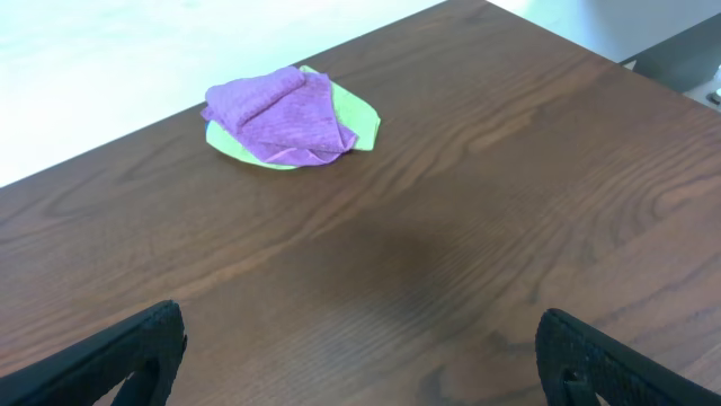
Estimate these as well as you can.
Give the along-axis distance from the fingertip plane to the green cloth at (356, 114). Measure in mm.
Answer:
418 mm
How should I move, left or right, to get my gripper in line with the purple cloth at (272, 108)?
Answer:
Left
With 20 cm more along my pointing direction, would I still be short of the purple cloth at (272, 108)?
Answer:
Yes
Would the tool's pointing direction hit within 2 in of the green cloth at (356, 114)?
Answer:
Yes
